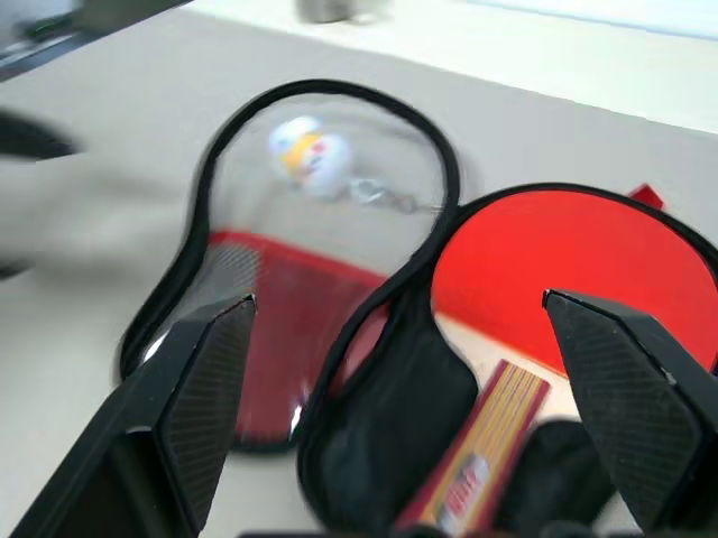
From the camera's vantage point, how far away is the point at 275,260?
294 mm

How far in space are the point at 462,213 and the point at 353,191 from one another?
88 millimetres

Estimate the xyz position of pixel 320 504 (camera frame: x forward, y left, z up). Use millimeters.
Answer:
(200, 15, -107)

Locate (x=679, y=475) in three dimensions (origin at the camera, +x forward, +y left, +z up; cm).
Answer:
(6.3, -4.7, -3.0)

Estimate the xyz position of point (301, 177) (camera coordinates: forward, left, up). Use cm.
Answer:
(34.5, 4.0, 7.0)

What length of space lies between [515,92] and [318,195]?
23.8cm

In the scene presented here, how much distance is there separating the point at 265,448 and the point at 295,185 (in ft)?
0.672

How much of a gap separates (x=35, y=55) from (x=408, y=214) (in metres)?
1.091

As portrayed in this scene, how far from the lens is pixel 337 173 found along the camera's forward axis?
340 mm

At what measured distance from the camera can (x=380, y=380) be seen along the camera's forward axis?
235 mm

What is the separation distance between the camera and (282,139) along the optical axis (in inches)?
13.20

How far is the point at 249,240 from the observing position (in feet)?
0.998

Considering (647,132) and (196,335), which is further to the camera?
(647,132)

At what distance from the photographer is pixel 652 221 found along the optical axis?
0.290m

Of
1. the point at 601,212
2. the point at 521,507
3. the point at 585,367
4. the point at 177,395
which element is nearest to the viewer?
the point at 177,395

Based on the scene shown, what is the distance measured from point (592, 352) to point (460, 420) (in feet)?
0.489

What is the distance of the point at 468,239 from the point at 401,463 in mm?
145

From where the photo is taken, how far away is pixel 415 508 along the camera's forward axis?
197 millimetres

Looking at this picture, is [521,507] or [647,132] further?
[647,132]

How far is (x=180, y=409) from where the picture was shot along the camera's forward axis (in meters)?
0.064

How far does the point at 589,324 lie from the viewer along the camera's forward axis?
0.087 metres

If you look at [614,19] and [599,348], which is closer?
[599,348]

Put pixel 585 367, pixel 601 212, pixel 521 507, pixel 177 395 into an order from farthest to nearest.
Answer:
pixel 601 212, pixel 521 507, pixel 585 367, pixel 177 395
